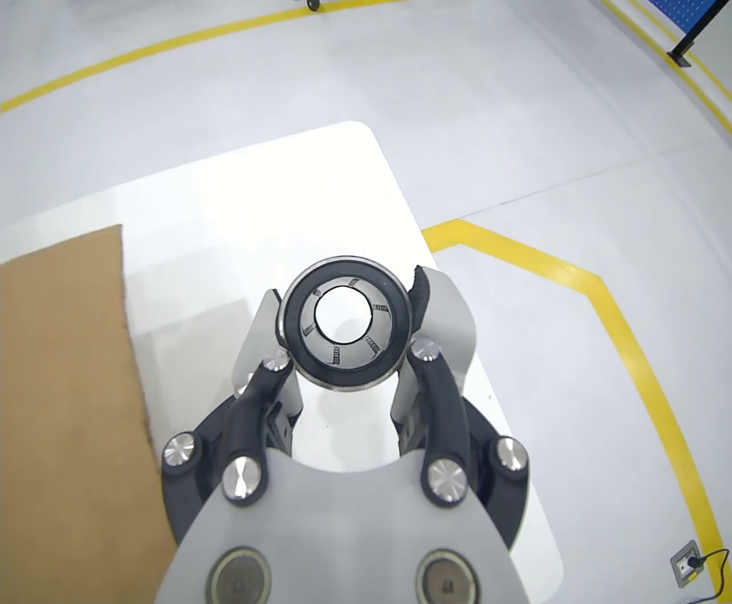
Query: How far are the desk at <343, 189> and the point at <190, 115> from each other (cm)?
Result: Somewhere around 127.1 cm.
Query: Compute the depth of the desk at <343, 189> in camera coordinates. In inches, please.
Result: Depth: 13.5 in.
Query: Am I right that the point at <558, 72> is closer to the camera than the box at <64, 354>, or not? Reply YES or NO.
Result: NO
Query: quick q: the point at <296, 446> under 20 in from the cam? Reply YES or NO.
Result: YES
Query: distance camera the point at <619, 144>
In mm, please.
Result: It's roughly 1191 mm from the lens.
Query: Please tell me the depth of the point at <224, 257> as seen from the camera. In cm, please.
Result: 31.4 cm, roughly.
